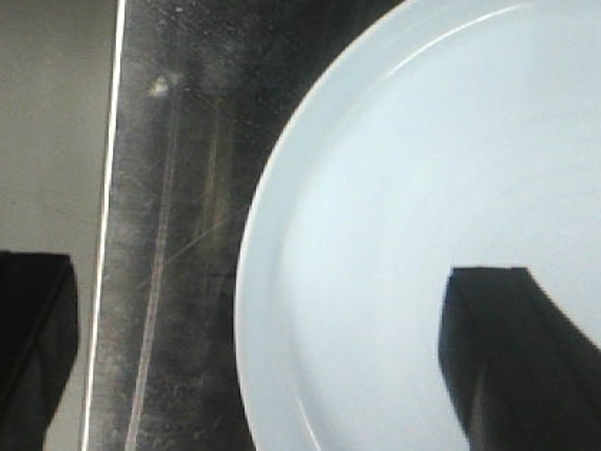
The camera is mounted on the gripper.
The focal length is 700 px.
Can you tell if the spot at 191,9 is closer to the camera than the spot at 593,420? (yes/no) no
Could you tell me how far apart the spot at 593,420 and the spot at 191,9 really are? about 15.4 centimetres
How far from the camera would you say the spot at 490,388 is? about 9.4 centimetres
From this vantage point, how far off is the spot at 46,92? about 100.6 centimetres
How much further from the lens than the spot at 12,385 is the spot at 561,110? about 11.4 centimetres
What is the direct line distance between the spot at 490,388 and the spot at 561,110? about 12.7 centimetres
